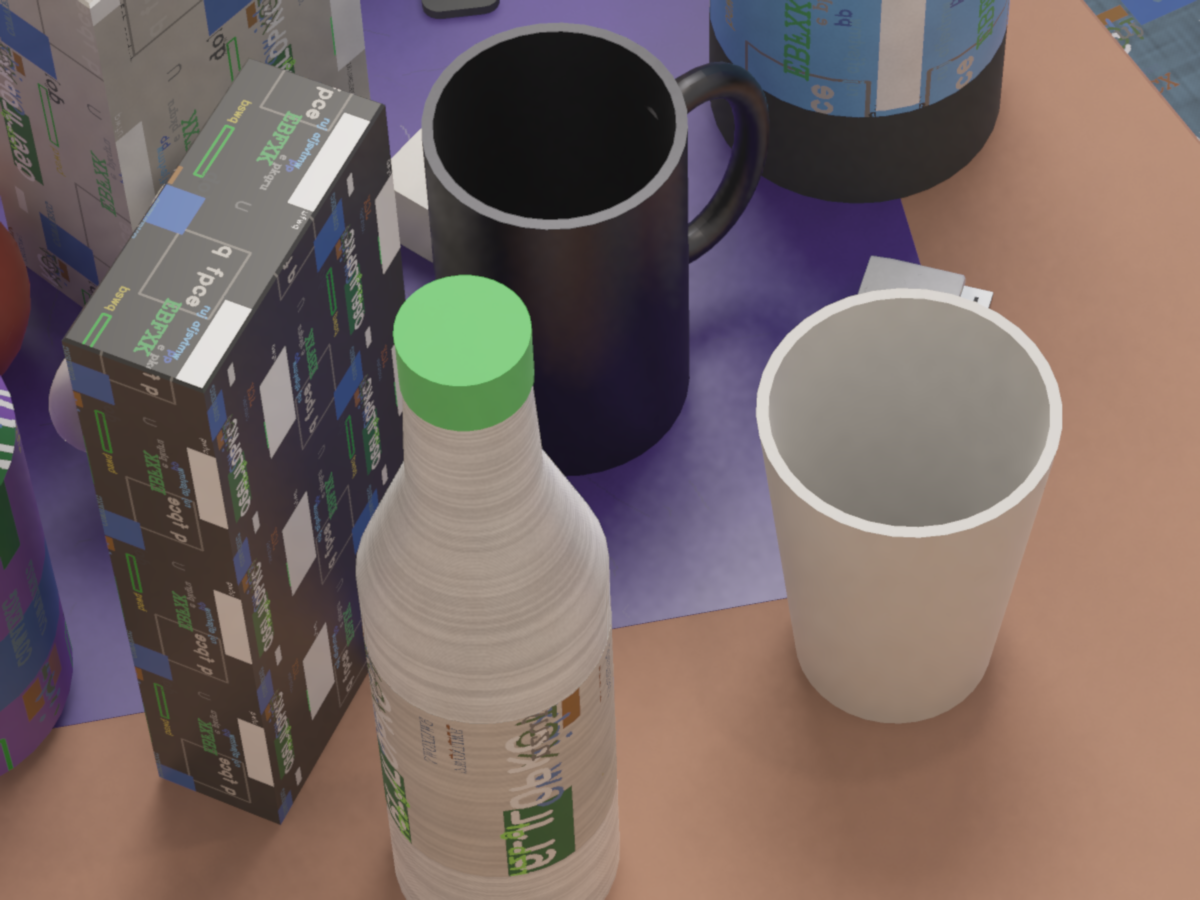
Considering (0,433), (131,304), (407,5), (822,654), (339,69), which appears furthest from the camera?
(407,5)

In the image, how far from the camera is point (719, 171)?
3.912 feet

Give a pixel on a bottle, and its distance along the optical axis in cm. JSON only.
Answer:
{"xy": [487, 624], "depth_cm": 92.4}

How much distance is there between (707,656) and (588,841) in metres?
0.094

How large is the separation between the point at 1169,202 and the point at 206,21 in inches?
11.67

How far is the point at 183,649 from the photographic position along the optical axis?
1011 mm

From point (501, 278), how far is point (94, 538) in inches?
5.85

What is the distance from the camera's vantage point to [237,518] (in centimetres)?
95.5

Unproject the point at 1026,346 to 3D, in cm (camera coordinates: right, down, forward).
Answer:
(10.8, -2.6, 101.9)

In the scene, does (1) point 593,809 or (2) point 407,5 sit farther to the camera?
(2) point 407,5

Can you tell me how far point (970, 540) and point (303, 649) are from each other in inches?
6.91

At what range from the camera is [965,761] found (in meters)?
1.075

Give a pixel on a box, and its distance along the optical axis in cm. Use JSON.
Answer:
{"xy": [249, 429], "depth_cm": 94.2}

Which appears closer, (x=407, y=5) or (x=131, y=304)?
(x=131, y=304)

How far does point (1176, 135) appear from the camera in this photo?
119.7cm

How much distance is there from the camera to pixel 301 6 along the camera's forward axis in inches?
43.68

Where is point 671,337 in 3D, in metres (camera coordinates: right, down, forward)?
(0.020, -0.031, 1.105)

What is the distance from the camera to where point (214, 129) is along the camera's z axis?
94.9 centimetres

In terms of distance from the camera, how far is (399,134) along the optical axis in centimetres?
120.3
